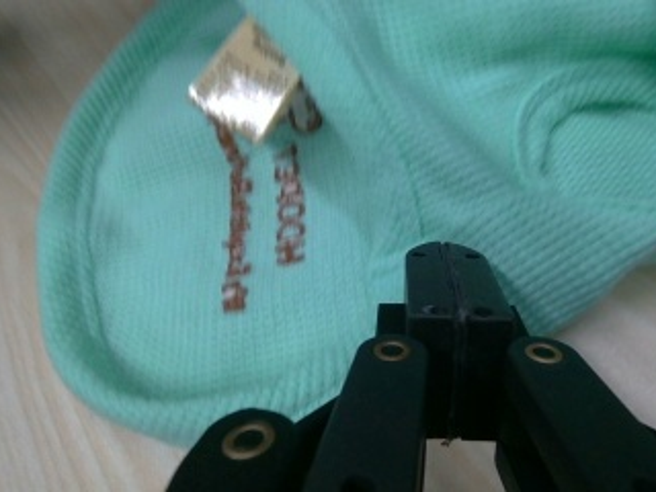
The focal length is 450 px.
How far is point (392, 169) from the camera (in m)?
0.105
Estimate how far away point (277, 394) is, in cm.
9.5
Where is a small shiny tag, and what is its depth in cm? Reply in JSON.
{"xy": [244, 93], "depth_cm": 13.7}
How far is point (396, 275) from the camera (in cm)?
10.1
